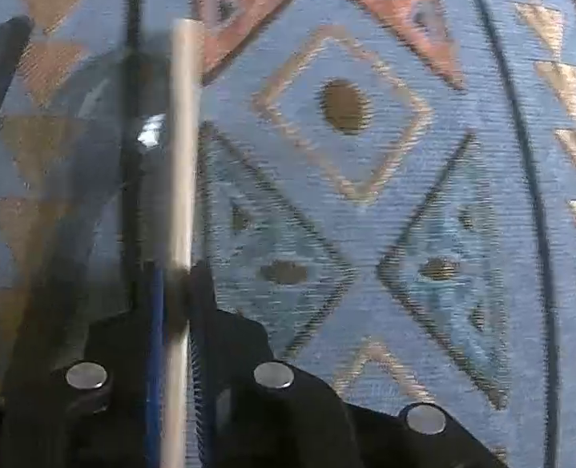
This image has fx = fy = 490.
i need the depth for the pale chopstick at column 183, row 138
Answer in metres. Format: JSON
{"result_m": 0.135}

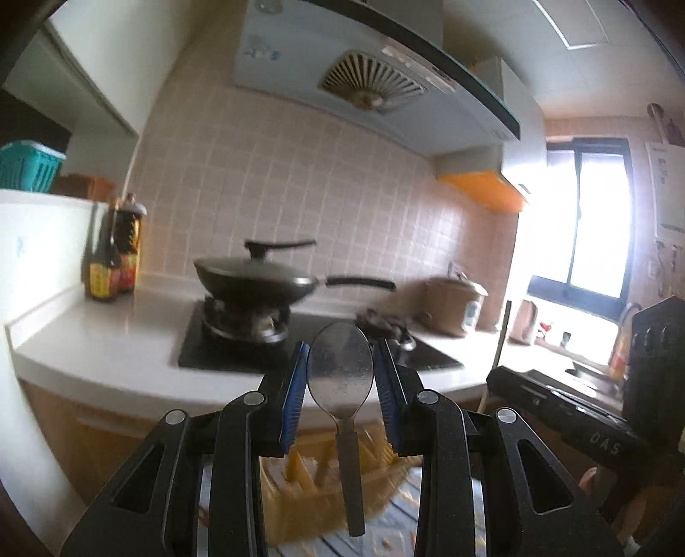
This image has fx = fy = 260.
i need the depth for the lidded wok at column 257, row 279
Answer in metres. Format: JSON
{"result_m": 0.505}

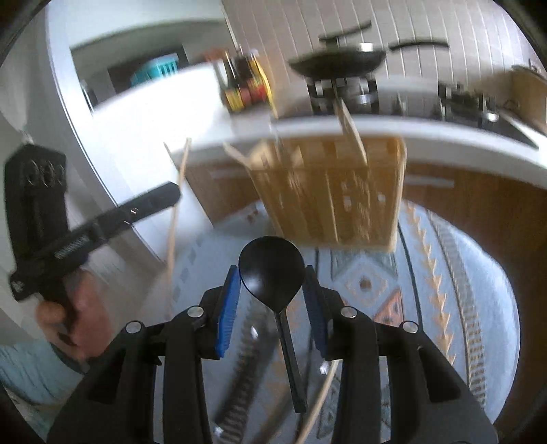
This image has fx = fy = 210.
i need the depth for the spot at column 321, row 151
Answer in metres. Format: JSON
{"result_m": 0.273}

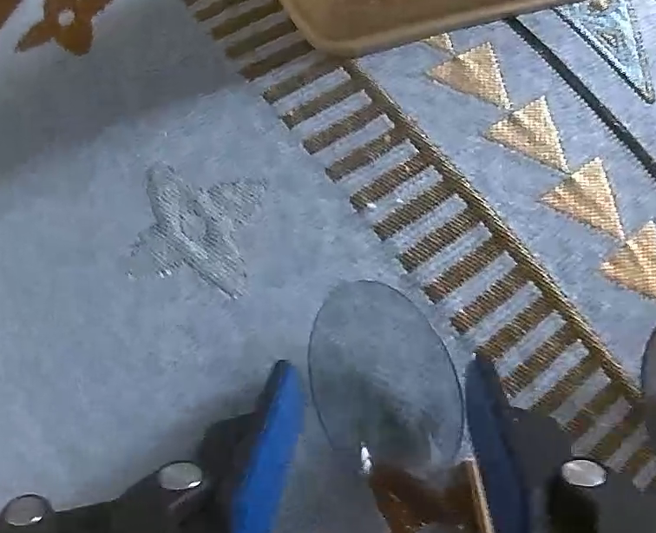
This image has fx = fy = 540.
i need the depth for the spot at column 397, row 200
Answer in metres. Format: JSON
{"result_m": 0.148}

